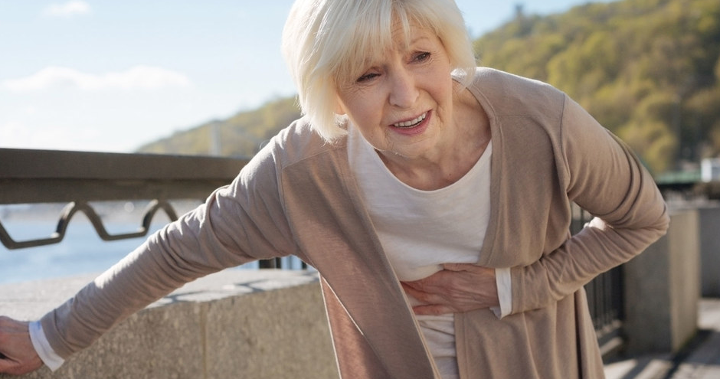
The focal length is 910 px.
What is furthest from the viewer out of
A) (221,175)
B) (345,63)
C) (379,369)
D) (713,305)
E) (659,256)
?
(713,305)

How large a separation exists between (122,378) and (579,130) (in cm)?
134

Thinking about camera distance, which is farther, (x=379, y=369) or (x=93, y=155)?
(x=93, y=155)

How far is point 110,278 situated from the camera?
2.11 metres

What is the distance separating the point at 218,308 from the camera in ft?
8.91

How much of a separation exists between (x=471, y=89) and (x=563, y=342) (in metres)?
0.65

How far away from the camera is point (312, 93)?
6.09 feet

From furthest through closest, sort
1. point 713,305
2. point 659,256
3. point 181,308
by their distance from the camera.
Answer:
point 713,305, point 659,256, point 181,308

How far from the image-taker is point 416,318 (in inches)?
80.8

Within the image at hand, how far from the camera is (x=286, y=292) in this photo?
2.99m

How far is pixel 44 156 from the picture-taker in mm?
2415

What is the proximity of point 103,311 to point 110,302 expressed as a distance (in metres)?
0.03

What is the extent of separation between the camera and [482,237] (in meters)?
2.04

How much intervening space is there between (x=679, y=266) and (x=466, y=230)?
5.67 metres

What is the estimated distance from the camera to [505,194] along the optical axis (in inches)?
77.4

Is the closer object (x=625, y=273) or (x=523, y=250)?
(x=523, y=250)

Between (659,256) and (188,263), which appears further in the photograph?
(659,256)

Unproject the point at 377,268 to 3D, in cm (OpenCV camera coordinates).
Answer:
(4, 17, 200)

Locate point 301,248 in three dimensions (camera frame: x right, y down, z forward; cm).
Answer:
(-13, 13, 202)

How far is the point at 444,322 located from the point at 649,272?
5.20 metres

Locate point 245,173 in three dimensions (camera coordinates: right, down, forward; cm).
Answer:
(-26, -4, 207)

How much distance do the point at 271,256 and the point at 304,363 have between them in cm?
98

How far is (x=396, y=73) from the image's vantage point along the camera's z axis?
180cm
